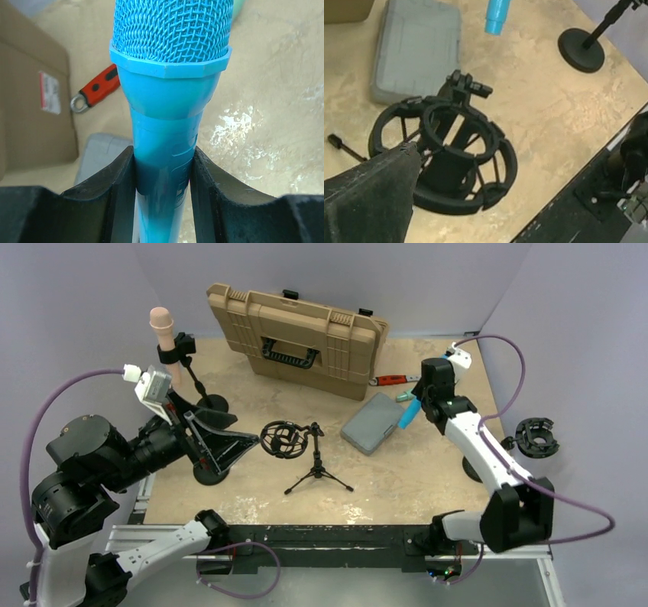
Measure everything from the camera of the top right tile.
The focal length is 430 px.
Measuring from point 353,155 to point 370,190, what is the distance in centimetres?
50.0

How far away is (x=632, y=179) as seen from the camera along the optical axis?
0.69 m

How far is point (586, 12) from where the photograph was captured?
0.96 m

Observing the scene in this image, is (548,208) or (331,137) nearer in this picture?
(331,137)

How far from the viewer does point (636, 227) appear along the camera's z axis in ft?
2.33

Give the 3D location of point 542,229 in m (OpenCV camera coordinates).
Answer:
(0.088, 0.163, 0.655)

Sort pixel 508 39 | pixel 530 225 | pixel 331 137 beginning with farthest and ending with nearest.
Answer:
pixel 508 39
pixel 530 225
pixel 331 137

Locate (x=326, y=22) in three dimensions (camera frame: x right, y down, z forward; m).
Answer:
(-0.234, -0.150, 0.685)

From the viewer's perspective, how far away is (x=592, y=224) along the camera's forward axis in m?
0.68

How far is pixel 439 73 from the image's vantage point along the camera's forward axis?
2.189 feet

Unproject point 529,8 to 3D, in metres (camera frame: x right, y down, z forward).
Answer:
(0.092, -0.239, 0.887)

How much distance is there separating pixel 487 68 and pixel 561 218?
0.943ft

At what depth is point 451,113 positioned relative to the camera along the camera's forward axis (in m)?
0.29

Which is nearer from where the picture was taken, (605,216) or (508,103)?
(605,216)

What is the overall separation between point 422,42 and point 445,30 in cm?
5.0

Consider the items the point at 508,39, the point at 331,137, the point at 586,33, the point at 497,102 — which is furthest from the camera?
the point at 586,33

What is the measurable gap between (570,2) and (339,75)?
53.3 centimetres

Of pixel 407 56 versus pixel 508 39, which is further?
pixel 508 39

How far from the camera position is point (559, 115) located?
2.550ft

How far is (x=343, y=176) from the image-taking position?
0.12 m

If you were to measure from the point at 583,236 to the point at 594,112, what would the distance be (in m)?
0.25

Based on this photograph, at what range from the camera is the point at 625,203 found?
2.374 ft

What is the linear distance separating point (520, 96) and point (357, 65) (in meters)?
0.27
